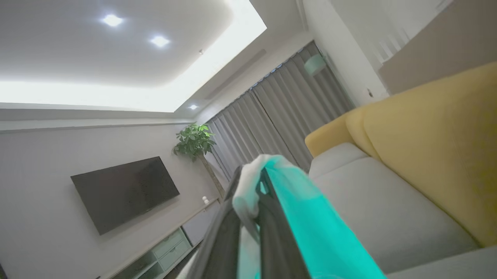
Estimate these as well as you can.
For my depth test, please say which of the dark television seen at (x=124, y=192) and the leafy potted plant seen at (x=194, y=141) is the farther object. the leafy potted plant
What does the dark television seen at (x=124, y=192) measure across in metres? 0.73 meters
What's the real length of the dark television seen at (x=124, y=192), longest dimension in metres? 1.17 meters
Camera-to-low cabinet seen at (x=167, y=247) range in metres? 2.26 meters
